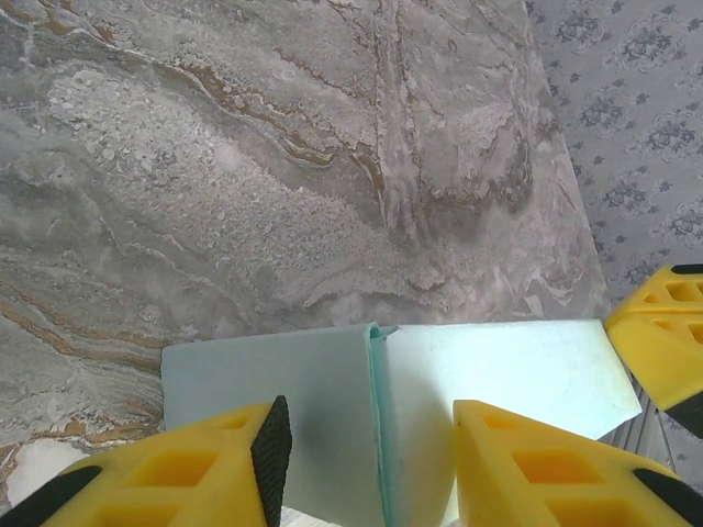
Find the distance between the point at x=433, y=279 and the camera. Round it.
Answer:
It's 11 inches away.
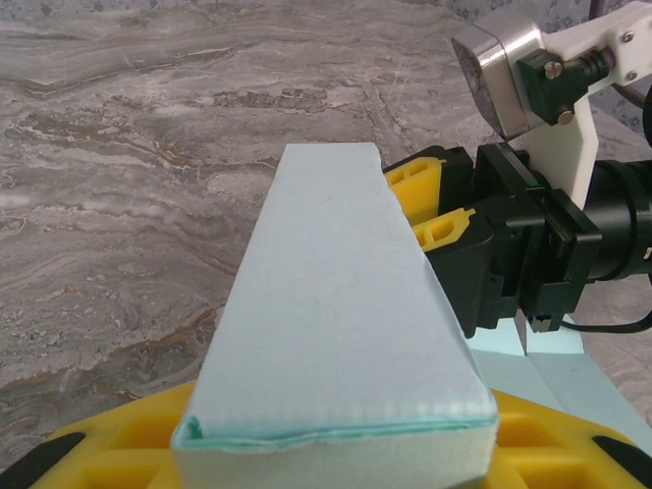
Find the distance between the point at x=347, y=262 and the camera. Round it.
Answer:
It's 3 inches away.
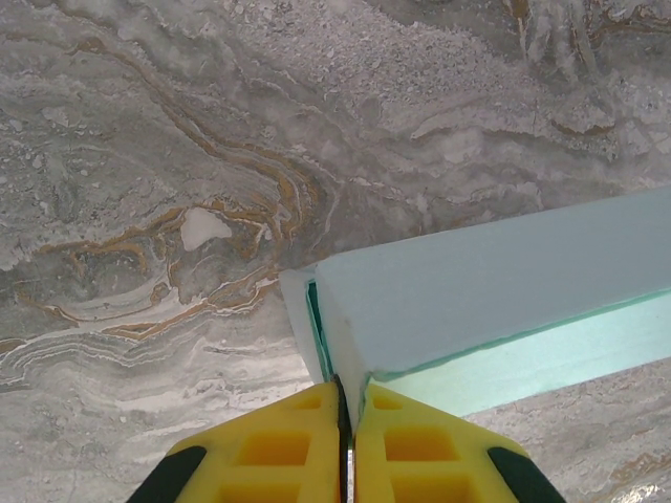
Find the distance between the point at x=49, y=186 and the camera. Round it.
Answer:
It's 7 inches away.
